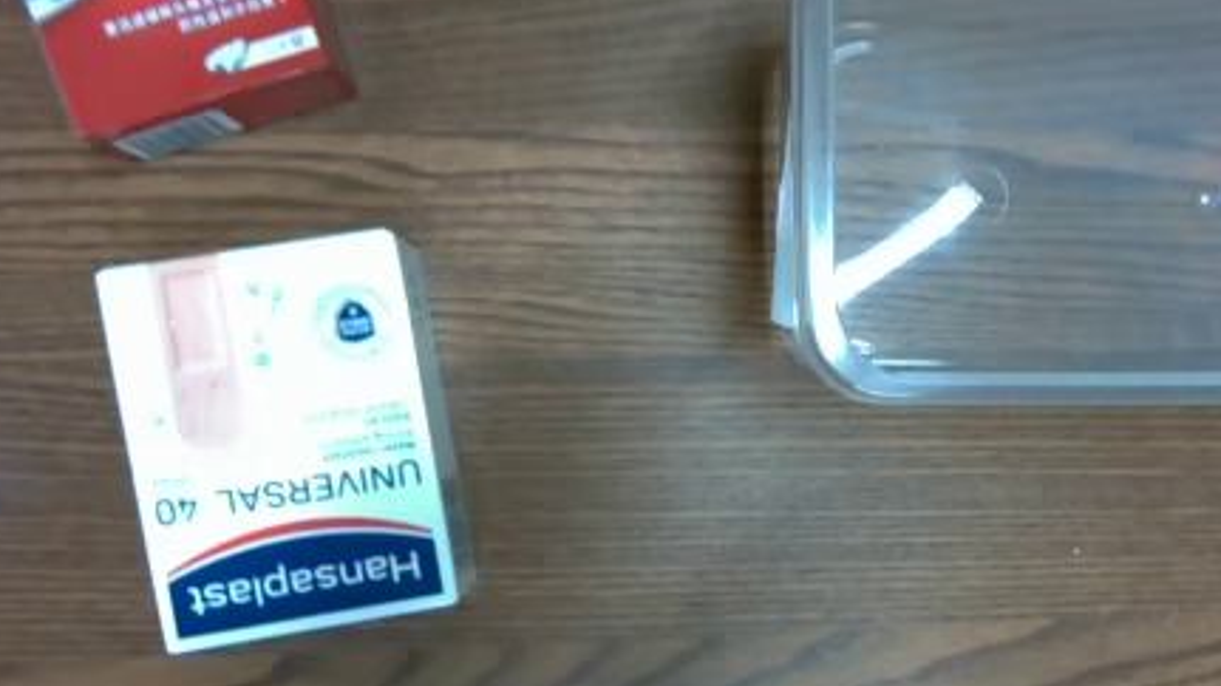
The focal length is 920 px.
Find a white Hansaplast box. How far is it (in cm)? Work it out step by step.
Location: (267, 335)
Edge pixels: (254, 249), (320, 626)
Size in pixels = sqrt((320 - 254)**2 + (626 - 249)**2) = 383 px
Physical size ~ 10.5 cm
Distance from the camera = focal length * physical size / size in pixels = 920 * 10.5 / 383 = 25.2 cm
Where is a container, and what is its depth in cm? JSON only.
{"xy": [1199, 171], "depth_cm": 31.1}
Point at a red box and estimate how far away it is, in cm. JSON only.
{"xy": [188, 32], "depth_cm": 25.1}
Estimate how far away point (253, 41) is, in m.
0.252
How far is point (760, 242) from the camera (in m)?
0.297
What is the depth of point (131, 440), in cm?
24.9
